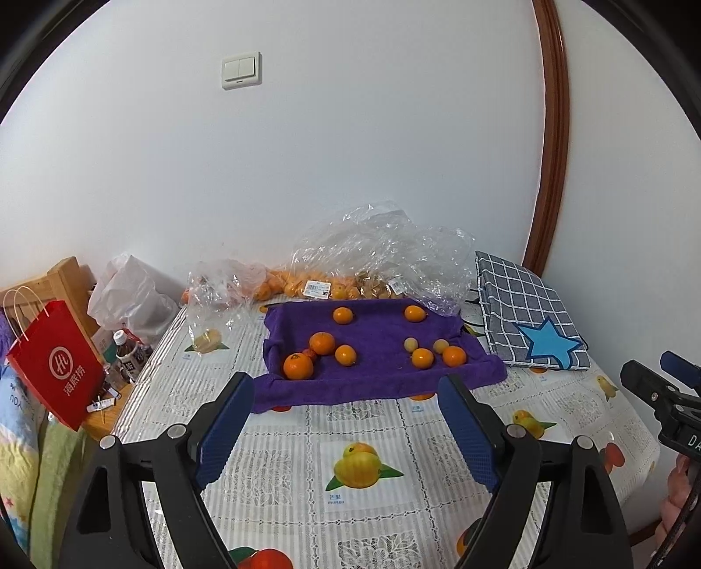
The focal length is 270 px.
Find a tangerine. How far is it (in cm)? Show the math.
Pixel: (298, 366)
Endpoints: (283, 366), (313, 366)
Span in the image = 313 − 283 = 30 px
Actual span ≈ 4.2 cm
Depth = focal length × actual span / span in the image = 270 × 4.2 / 30 = 37.8 cm
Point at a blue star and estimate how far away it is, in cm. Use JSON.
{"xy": [546, 342], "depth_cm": 41.9}
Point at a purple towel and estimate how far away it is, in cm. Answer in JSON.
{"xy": [329, 388], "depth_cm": 34.0}
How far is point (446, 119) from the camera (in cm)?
49.2
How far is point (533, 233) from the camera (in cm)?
65.0
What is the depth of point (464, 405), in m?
0.086
